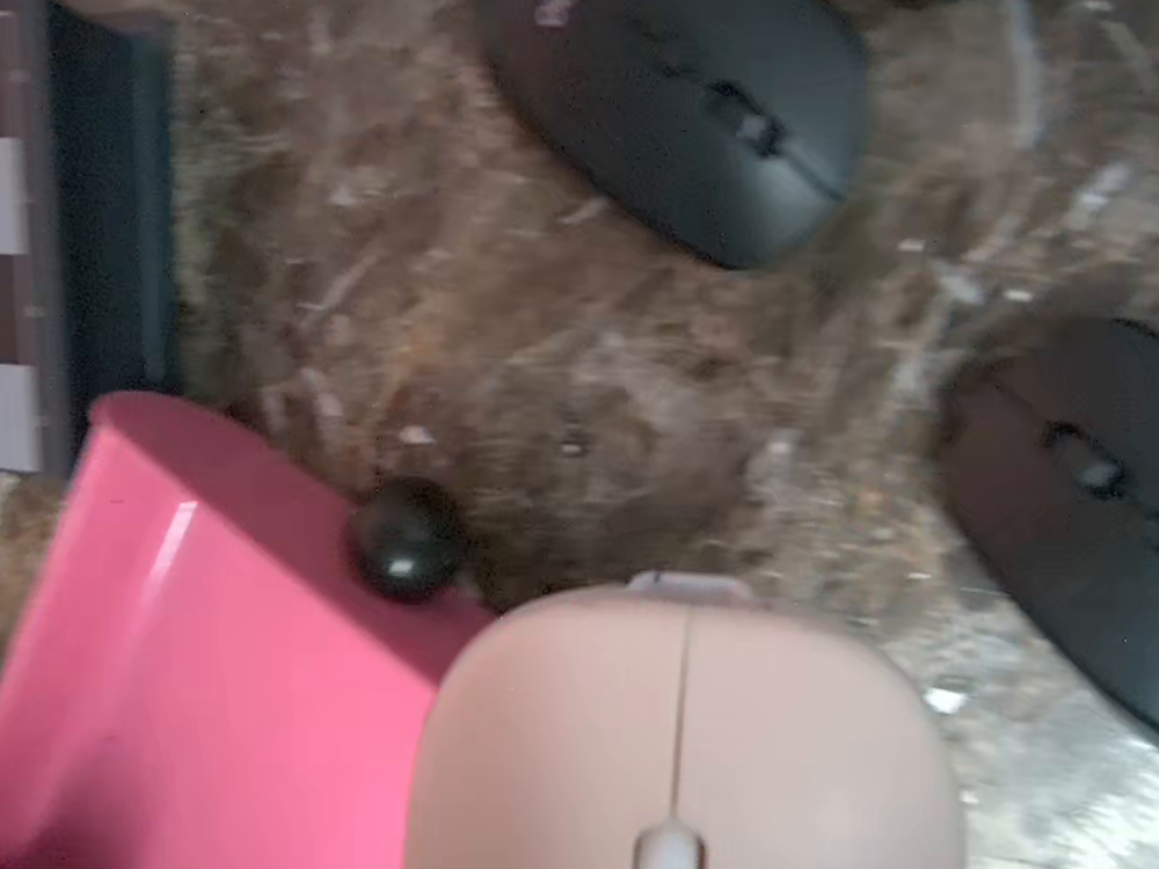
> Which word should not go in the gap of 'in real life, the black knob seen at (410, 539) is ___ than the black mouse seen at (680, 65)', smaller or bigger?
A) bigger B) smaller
A) bigger
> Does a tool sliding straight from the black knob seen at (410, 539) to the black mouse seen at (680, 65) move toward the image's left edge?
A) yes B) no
B) no
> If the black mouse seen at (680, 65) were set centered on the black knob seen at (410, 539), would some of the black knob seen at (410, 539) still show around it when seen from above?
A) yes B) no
B) no
